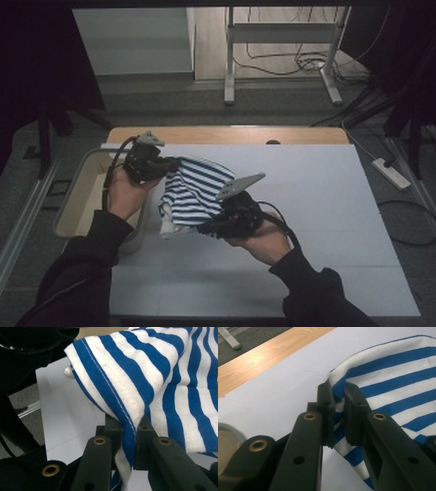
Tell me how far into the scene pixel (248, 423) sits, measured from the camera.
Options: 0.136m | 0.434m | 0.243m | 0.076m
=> 0.243m
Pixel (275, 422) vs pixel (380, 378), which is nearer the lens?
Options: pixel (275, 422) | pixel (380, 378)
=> pixel (380, 378)
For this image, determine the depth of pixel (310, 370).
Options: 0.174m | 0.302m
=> 0.302m
